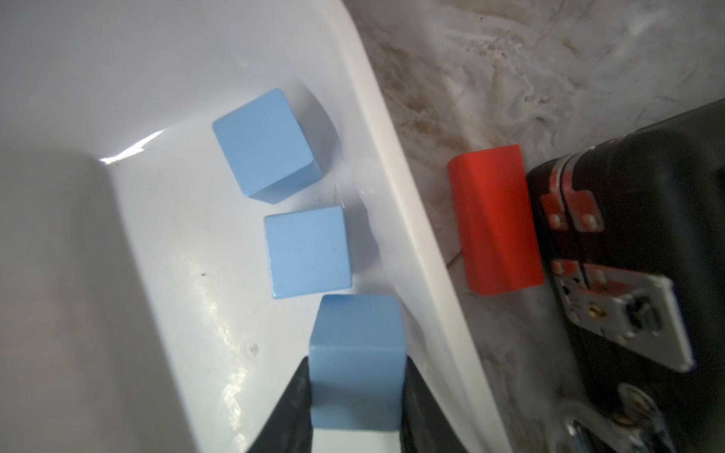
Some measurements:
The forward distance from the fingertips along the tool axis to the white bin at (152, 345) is 2.1 cm.
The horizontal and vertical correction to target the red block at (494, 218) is 6.1 cm to the right and 4.0 cm up.
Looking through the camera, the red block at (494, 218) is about 11.4 cm away.
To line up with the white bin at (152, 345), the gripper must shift left.
